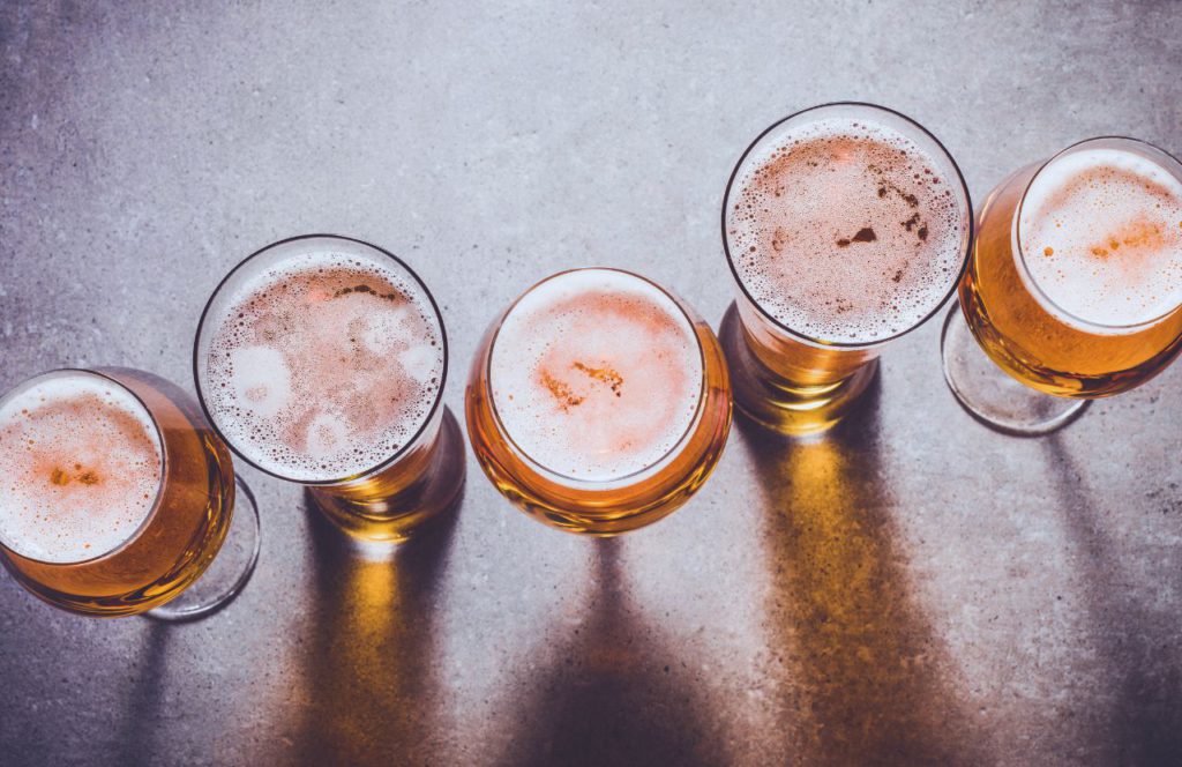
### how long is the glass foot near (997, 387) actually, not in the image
Looks like 0.060 m.

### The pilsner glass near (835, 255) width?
That'd be about 0.086 m.

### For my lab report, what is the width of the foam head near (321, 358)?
The foam head near (321, 358): about 0.087 m.

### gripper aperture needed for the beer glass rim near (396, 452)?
The beer glass rim near (396, 452): about 0.088 m.

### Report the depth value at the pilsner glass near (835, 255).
Roughly 0.448 m.

